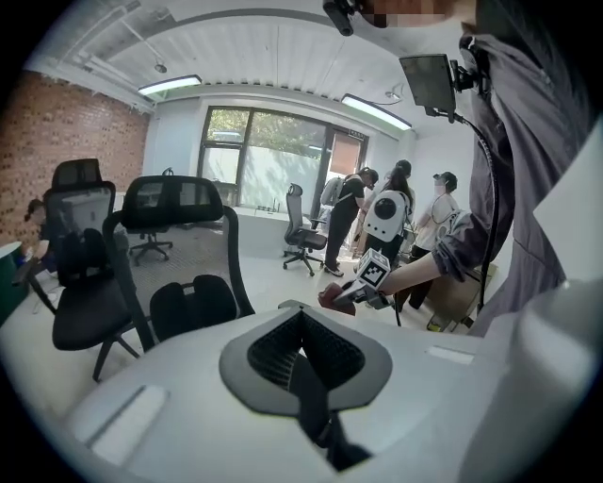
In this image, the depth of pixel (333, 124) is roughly 2.57 metres.
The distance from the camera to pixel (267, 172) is 2.76 metres.
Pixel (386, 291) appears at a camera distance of 0.34 metres.
